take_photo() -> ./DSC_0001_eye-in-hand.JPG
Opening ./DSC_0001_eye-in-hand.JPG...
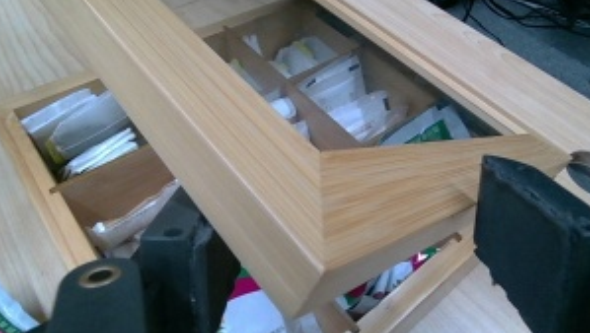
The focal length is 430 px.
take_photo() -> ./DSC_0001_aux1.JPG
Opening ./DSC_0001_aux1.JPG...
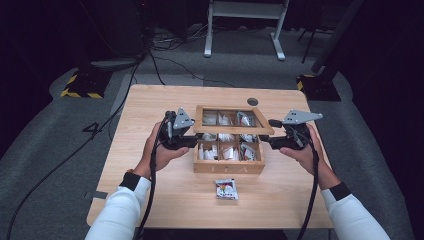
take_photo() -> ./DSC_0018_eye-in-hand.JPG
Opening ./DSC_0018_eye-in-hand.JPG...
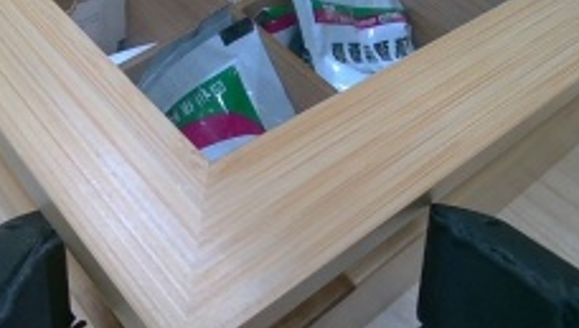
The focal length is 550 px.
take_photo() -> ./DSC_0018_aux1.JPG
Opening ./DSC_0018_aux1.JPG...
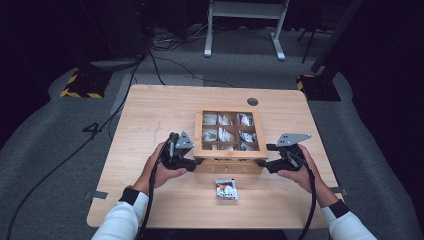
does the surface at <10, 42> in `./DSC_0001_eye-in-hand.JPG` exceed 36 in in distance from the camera No
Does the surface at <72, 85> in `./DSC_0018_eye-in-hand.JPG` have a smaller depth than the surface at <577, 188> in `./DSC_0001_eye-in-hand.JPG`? Yes
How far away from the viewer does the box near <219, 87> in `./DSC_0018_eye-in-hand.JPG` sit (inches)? 6.0
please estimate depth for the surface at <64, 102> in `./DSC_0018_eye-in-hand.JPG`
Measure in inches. 3.4
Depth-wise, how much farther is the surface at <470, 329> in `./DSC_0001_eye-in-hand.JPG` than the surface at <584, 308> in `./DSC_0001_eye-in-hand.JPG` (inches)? 7.3
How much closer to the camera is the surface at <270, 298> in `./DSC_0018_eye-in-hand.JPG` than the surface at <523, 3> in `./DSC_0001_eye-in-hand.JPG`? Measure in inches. 66.0
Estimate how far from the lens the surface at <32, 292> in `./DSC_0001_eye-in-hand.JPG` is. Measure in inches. 10.1
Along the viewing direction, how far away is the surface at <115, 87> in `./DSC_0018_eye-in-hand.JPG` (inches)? 3.5
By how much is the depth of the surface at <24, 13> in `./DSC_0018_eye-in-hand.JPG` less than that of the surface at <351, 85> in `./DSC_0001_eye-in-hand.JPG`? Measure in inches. 7.8
